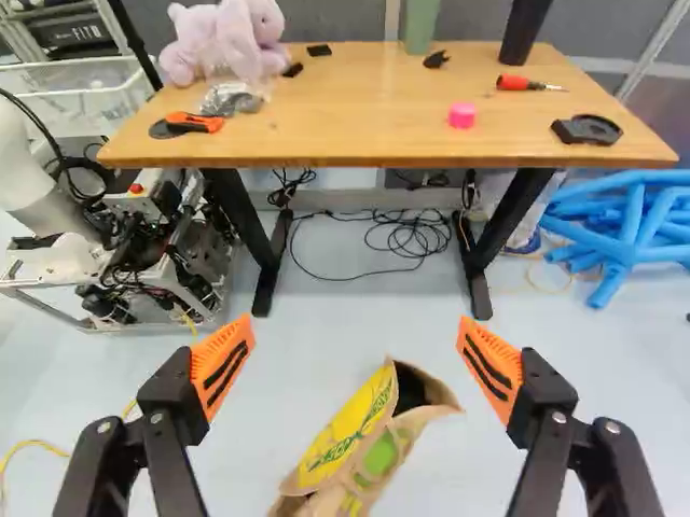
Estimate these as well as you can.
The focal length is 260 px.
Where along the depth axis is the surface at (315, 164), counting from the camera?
0.46 m
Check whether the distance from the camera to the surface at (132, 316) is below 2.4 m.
yep
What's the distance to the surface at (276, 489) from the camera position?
0.74 m
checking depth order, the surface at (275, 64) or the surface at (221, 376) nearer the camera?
the surface at (221, 376)
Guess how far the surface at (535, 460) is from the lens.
0.09 m
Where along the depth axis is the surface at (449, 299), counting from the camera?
1.06 m
